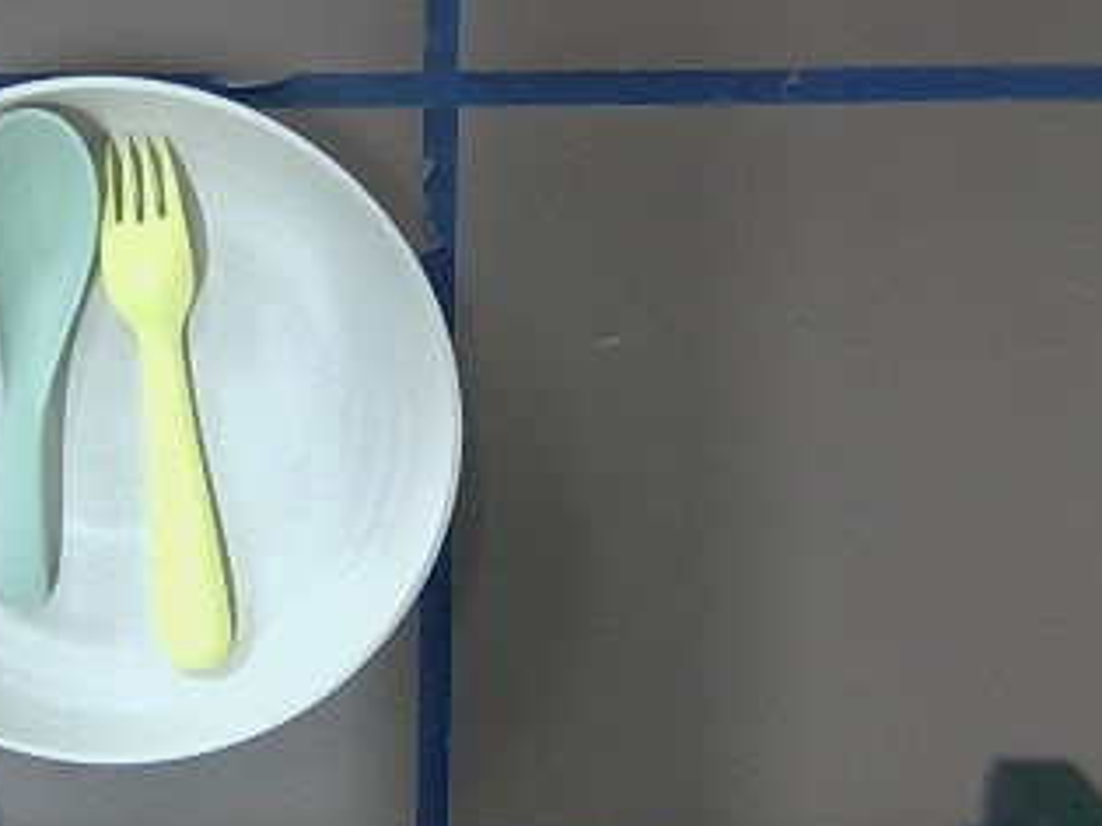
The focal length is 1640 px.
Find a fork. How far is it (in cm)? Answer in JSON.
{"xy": [148, 274], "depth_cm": 45.4}
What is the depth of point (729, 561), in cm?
49.7
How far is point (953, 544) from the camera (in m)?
0.497
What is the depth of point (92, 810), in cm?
51.3
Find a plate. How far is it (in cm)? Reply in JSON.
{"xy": [320, 337], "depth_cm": 47.4}
